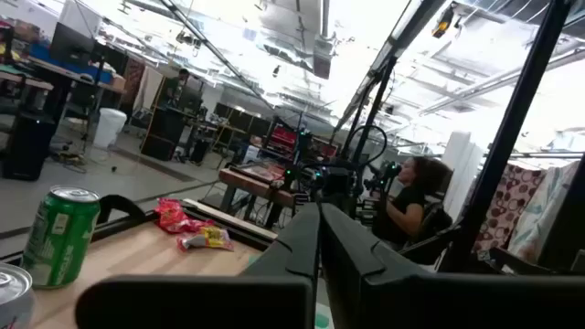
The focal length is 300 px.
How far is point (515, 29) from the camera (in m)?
2.87
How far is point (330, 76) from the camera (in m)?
5.41
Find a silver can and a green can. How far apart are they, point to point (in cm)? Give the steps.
Silver can: at (16, 297), depth: about 19.6 cm
Green can: at (59, 238), depth: about 36.1 cm
Difference across the image: about 10.3 cm
Depth difference = 36.1 - 19.6 = 16.5 cm
Distance = sqrt(difference across the image^2 + depth difference^2) = sqrt(10.3^2 + 16.5^2) = 19.5 cm
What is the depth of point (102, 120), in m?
4.75
